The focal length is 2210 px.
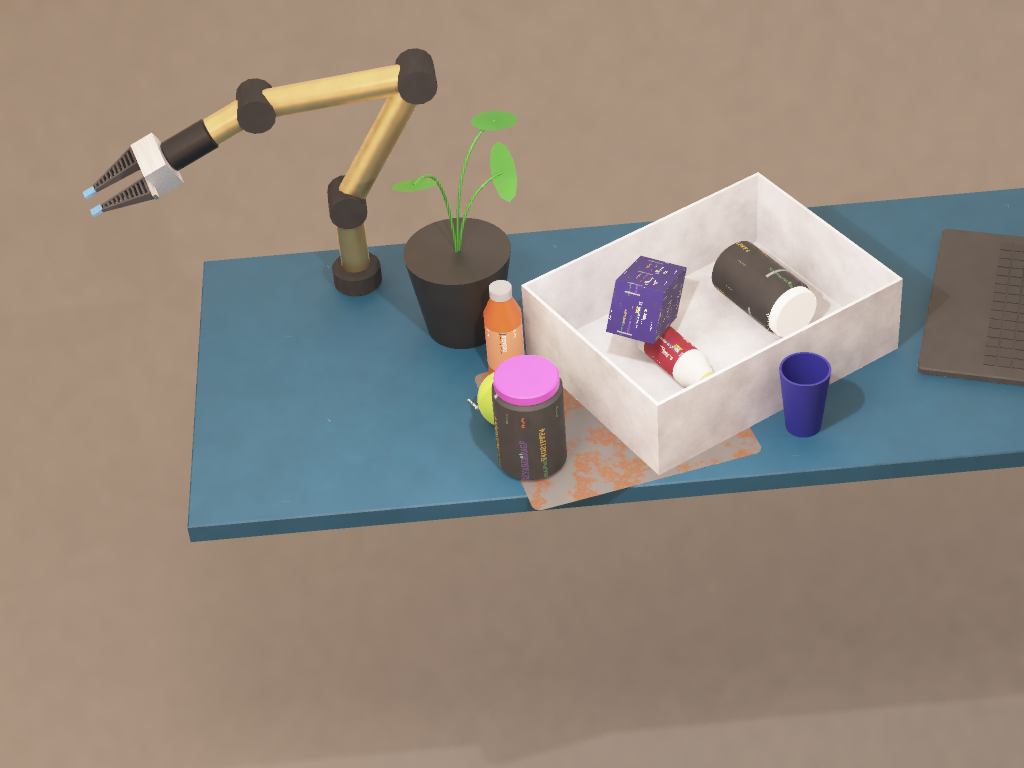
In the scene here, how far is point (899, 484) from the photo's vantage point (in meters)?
3.766

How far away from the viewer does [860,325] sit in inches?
113.79

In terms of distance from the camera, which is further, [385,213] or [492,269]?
[385,213]

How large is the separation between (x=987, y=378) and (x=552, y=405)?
0.595 metres

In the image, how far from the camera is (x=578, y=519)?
12.306ft

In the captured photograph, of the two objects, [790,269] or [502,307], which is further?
[790,269]

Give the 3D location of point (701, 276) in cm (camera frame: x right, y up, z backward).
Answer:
(26.6, 15.1, -310.2)

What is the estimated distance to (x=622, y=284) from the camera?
2856 millimetres

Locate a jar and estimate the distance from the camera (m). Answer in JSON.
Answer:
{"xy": [763, 288], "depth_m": 2.962}

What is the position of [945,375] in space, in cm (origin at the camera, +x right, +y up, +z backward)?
(57.2, 1.1, -291.6)

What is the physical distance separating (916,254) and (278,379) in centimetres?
91.1

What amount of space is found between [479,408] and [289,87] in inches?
19.76

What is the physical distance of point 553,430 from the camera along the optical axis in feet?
9.100

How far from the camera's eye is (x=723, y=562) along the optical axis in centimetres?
365.6

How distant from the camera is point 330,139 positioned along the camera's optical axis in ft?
15.183

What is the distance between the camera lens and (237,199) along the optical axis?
14.734ft

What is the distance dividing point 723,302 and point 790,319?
0.413 feet

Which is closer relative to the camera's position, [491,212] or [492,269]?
[492,269]
